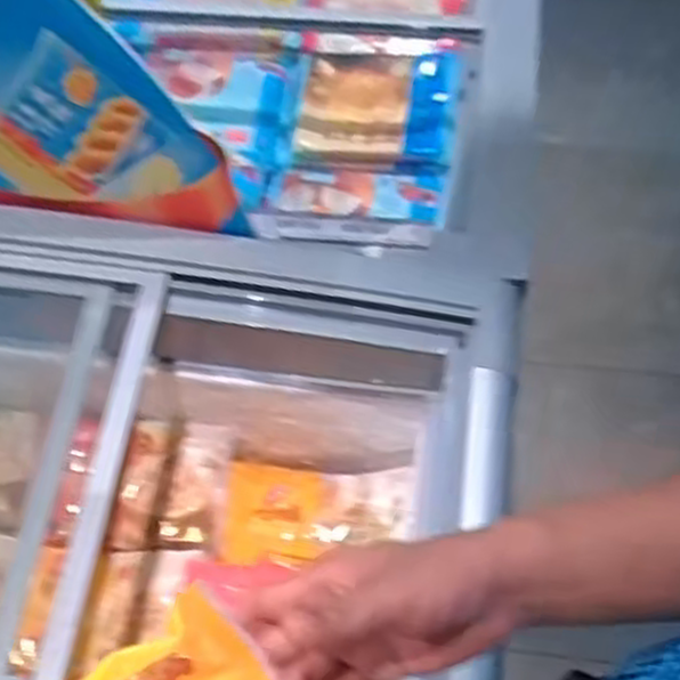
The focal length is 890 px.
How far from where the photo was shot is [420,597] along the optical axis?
0.41 metres

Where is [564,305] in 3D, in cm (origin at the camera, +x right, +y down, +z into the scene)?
(48.4, -6.3, 198.7)

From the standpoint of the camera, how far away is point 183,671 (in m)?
0.38

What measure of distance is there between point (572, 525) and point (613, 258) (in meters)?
1.69

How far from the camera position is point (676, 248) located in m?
2.10

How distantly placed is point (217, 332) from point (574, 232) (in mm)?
1317

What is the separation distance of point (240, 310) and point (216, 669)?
0.51 meters

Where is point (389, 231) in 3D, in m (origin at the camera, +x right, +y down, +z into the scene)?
(0.049, -0.103, 0.933)

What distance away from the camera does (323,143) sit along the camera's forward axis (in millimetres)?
1270

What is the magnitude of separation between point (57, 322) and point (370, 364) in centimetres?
31.2

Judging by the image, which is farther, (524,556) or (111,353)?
(111,353)

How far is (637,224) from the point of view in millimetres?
2087

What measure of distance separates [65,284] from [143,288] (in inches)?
2.88

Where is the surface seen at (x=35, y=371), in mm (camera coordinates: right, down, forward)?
(-330, 37, 960)

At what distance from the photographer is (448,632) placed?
435 millimetres

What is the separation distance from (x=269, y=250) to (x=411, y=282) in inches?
5.48

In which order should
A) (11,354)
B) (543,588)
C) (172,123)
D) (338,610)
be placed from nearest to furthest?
(338,610) < (543,588) < (172,123) < (11,354)

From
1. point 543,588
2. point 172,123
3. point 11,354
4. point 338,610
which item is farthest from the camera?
point 11,354

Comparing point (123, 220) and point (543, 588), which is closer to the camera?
point (543, 588)

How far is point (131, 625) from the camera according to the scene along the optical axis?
886 millimetres

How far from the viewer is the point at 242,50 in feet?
4.47

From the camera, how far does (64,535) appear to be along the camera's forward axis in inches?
37.28

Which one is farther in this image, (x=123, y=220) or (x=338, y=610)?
(x=123, y=220)
